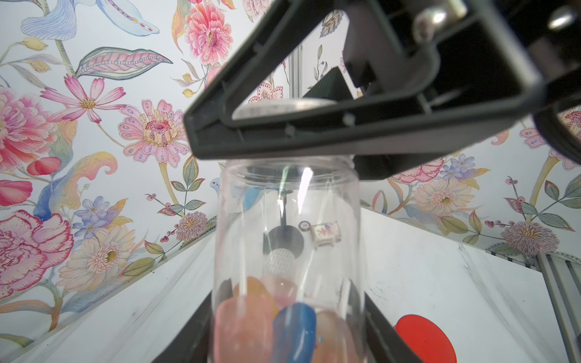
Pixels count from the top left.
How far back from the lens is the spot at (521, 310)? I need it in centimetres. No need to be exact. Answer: Maybe 38 cm.
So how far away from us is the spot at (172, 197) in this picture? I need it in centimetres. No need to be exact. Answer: 52 cm or so.
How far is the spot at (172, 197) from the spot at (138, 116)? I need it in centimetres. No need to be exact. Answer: Roughly 19 cm.
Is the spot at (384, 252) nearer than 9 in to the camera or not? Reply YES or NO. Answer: NO
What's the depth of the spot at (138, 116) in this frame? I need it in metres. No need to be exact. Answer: That's 0.43 m.
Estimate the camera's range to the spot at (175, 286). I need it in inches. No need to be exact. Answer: It's roughly 18 in from the lens.
